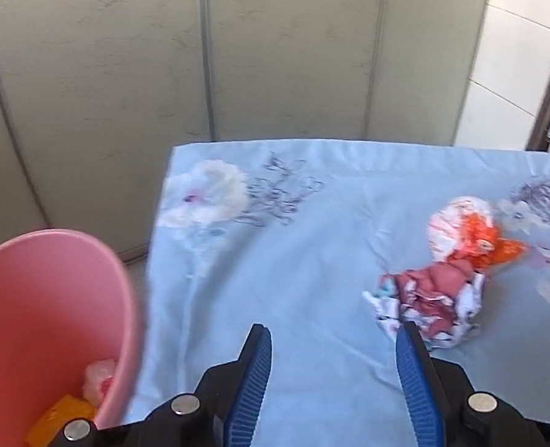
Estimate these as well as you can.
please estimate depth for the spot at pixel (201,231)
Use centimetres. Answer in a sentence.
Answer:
The spot at pixel (201,231) lies at roughly 28.4cm from the camera.
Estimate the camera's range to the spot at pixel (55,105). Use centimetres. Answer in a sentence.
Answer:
In camera coordinates, the spot at pixel (55,105) has a depth of 58.2cm.
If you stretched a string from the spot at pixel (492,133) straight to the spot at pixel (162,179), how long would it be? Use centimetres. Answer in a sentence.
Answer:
The distance from the spot at pixel (492,133) to the spot at pixel (162,179) is 92.5cm.
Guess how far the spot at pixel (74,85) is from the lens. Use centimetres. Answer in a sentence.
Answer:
The estimated depth of the spot at pixel (74,85) from the camera is 57.9cm.
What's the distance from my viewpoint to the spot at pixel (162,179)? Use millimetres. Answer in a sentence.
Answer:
Relative to the camera, the spot at pixel (162,179) sits at a depth of 786mm.
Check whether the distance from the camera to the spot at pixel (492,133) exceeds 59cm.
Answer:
Yes
